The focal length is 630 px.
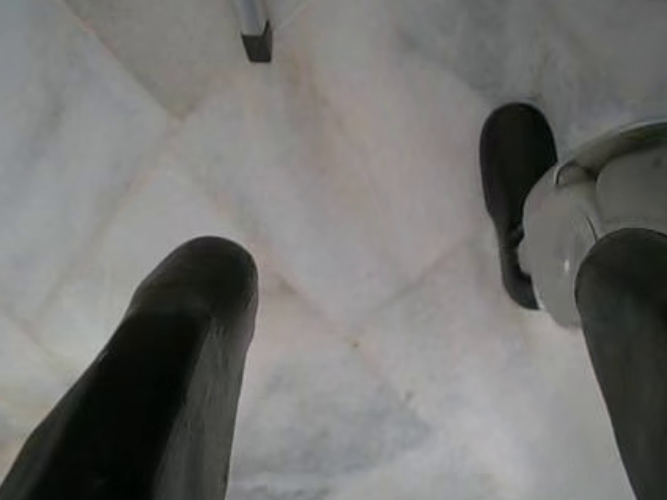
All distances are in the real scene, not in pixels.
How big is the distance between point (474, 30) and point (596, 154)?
29.0cm

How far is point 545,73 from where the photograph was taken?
55.0 cm

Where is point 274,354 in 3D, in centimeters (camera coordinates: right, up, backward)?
(-5.9, -10.5, -64.5)

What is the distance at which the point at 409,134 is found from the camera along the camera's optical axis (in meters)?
0.579

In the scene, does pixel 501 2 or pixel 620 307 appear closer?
pixel 620 307

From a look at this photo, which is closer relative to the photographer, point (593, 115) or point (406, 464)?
point (593, 115)

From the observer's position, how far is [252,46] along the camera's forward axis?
1.849 feet

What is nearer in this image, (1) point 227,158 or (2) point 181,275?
(2) point 181,275

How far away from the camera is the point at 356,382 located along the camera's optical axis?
63.8 cm

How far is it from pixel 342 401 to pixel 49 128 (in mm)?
395

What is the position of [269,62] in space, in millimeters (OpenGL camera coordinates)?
(-58, 173, -582)

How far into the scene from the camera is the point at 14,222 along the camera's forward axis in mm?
657

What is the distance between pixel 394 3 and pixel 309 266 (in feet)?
0.838

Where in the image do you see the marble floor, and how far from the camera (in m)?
[339, 101], 0.582 m

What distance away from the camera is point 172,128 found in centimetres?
60.9

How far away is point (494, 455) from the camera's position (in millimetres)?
630

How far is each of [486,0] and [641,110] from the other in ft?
0.551

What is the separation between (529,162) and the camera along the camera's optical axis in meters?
0.537
